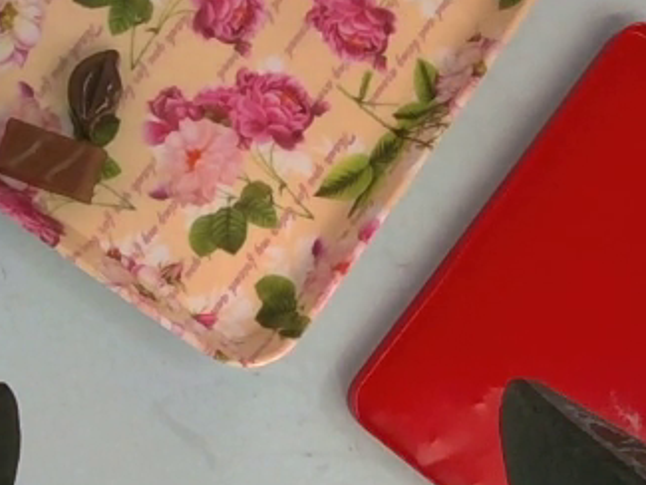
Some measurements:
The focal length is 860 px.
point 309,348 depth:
32.6 cm
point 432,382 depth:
33.3 cm
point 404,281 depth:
33.7 cm
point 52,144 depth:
30.0 cm
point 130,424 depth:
31.1 cm
